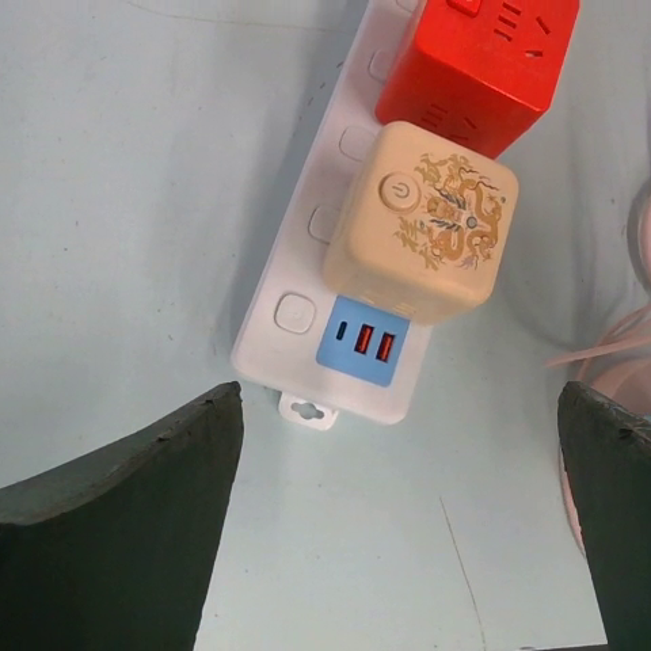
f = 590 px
> To give the beige cube at pixel (431, 202) more sideways clearance from the white power strip at pixel (288, 318), which way should the beige cube at pixel (431, 202) be slid in the image, left or right? Answer in JSON.
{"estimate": "right"}
> If the white power strip at pixel (288, 318) got shoved away from the red cube at pixel (471, 84), would it move to the right from the camera's view? Answer in JSON.
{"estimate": "no"}
> Viewed in portrait after an anticlockwise quarter-turn, does the red cube at pixel (471, 84) lie toward the bottom or top? Answer in JSON.
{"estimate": "top"}
